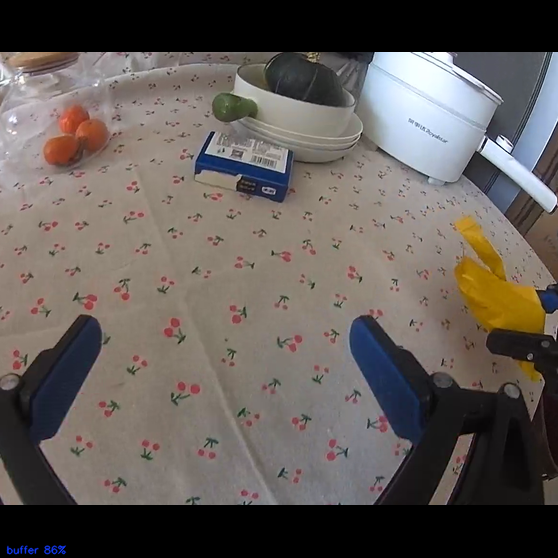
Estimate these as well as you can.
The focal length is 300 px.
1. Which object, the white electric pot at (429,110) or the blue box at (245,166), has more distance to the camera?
The white electric pot.
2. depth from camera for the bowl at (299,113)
251 millimetres.
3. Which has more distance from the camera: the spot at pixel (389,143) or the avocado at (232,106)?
The spot at pixel (389,143).
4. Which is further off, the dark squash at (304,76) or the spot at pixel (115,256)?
The dark squash at (304,76).
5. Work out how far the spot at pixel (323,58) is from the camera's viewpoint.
409 millimetres.
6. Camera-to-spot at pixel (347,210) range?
277 millimetres.
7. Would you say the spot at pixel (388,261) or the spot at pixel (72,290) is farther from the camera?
The spot at pixel (388,261).
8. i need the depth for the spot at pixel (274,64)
264 millimetres.
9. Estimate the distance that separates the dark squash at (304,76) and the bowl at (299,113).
53 millimetres.
